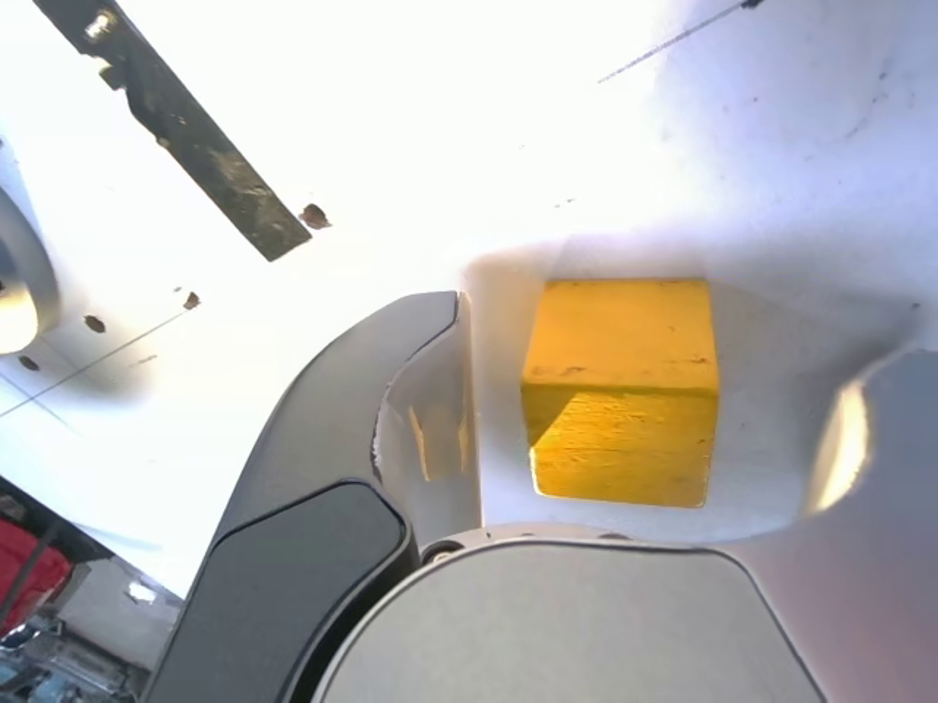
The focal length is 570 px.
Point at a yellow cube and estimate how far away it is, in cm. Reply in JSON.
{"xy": [620, 381], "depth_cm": 10.9}
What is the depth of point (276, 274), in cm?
17.5
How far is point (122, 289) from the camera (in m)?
0.196
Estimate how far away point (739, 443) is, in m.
0.173
